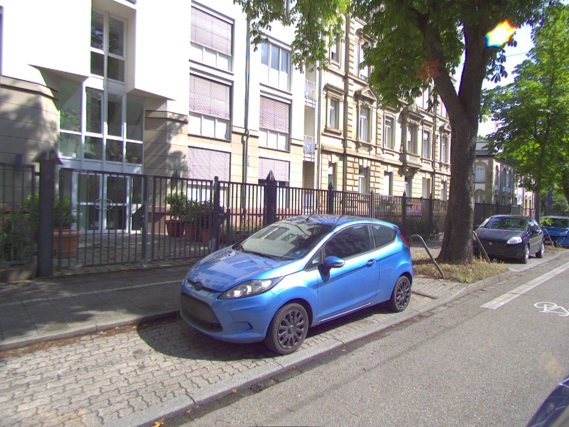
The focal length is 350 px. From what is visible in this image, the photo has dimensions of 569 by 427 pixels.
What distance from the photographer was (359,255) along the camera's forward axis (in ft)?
15.9

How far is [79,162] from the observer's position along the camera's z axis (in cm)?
1254

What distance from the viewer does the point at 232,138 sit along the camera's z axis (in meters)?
16.2

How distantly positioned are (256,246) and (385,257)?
1892mm

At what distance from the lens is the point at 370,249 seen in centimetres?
506

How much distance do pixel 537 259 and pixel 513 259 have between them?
953mm

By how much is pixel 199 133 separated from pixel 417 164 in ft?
60.3

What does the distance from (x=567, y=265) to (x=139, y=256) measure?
481 inches

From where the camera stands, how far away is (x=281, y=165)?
60.1 feet

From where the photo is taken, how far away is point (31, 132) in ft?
36.3

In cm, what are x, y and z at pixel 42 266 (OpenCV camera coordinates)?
(-436, 92, 642)

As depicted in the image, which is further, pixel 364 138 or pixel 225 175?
pixel 364 138

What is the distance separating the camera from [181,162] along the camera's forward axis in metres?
14.5

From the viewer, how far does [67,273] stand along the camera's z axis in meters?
6.69

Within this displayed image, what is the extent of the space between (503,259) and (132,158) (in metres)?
13.8

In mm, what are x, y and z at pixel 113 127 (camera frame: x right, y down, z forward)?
(-7699, -3752, 15946)

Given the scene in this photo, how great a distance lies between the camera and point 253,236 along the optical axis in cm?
531

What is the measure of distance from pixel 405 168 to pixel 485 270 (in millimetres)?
19235

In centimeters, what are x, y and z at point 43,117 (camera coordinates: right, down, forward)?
(-777, -299, 1142)

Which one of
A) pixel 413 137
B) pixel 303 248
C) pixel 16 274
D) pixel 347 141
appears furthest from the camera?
pixel 413 137

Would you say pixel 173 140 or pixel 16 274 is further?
pixel 173 140

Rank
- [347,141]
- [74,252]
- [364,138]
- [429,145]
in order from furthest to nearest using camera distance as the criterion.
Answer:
[429,145] → [364,138] → [347,141] → [74,252]
